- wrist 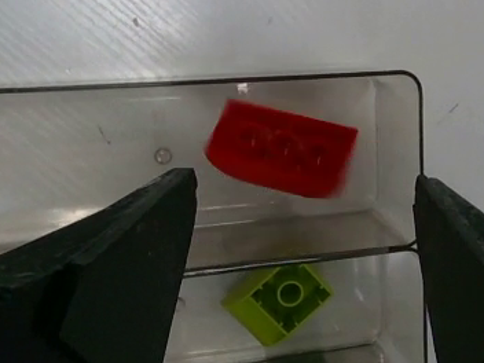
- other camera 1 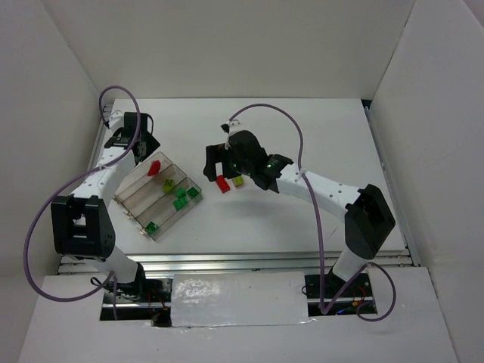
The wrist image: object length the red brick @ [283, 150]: 6.5 cm.
